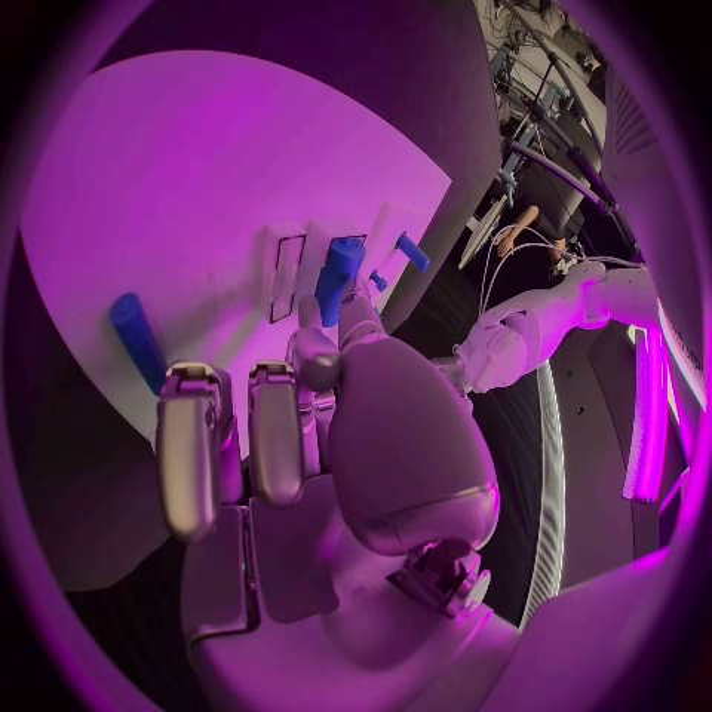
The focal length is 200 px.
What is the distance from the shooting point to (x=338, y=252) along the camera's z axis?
119 mm

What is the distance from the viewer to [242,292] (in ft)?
0.364

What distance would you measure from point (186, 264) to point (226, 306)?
0.036 m

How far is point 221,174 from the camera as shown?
0.060 m

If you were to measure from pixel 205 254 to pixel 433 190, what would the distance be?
0.846 feet

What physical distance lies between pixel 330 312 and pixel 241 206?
3.45 inches

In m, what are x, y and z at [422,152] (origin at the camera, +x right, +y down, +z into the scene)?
(0.068, -0.154, 0.144)

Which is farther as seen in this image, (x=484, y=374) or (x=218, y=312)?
(x=484, y=374)

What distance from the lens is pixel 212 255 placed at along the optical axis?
0.266 feet

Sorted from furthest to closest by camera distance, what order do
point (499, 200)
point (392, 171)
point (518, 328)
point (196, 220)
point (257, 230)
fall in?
1. point (499, 200)
2. point (518, 328)
3. point (392, 171)
4. point (257, 230)
5. point (196, 220)

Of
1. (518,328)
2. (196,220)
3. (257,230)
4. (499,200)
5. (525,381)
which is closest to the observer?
(196,220)

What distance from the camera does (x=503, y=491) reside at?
984mm

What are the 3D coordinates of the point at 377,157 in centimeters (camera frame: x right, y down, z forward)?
(2.0, -11.5, 11.7)

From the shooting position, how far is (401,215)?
0.620 ft

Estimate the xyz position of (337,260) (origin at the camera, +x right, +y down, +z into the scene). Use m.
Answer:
(-0.008, -0.048, 0.122)

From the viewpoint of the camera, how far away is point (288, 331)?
18.0 centimetres

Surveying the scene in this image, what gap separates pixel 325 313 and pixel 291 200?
0.235 feet

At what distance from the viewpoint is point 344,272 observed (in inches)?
5.02

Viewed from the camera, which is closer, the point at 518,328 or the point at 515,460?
the point at 518,328

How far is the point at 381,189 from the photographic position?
145 mm

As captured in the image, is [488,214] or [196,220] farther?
[488,214]

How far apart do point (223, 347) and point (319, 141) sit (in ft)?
0.398

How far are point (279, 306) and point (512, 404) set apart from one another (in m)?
2.066
